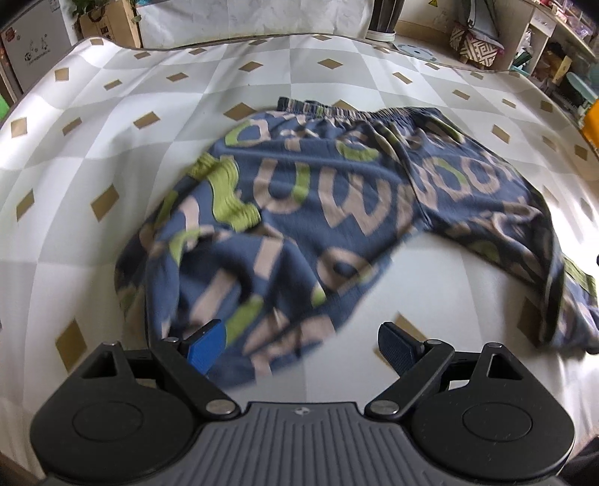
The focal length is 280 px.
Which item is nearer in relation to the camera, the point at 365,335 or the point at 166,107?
the point at 365,335

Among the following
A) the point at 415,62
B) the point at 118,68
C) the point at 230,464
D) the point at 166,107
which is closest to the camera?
the point at 230,464

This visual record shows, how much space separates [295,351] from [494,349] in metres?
0.147

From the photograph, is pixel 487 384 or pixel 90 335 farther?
pixel 90 335

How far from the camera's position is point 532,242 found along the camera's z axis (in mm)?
266

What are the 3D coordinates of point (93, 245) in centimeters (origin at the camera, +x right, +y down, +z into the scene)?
(-25.1, -1.7, 26.8)

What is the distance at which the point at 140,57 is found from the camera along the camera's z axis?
529mm

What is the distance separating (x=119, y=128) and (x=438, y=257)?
0.519 meters

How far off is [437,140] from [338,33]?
130.4 cm

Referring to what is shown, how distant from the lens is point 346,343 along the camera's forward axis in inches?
8.62

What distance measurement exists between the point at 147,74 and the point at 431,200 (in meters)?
0.668

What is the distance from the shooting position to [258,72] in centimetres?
47.0

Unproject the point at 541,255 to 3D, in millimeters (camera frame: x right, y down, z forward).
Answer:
(291, -5, 246)

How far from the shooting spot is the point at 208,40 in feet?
3.545

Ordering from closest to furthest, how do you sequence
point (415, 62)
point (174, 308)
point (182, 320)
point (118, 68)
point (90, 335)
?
1. point (174, 308)
2. point (182, 320)
3. point (90, 335)
4. point (118, 68)
5. point (415, 62)

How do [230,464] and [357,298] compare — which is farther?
[357,298]

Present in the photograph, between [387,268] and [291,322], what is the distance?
0.333ft

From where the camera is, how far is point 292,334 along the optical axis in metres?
0.210

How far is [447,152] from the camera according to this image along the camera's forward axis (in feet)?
1.112

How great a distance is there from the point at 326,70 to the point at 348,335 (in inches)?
20.19

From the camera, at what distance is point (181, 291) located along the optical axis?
20.1cm

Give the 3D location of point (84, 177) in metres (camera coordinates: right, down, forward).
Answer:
(-0.326, -0.123, 0.311)

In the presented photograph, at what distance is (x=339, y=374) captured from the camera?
20.7 centimetres
